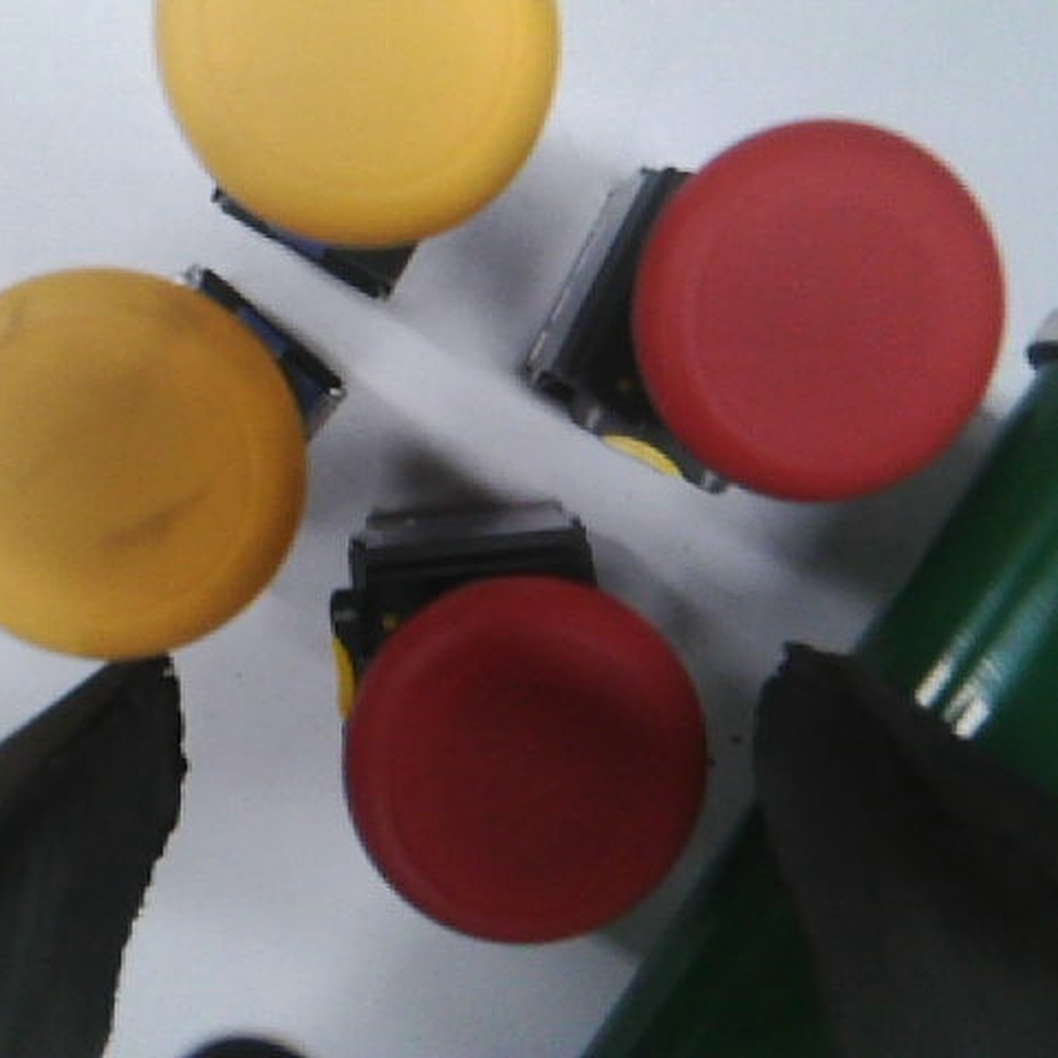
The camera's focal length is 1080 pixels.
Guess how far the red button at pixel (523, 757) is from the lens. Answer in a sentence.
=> In this image, the depth of the red button at pixel (523, 757) is roughly 11.0 cm.
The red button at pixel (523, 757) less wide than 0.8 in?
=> no
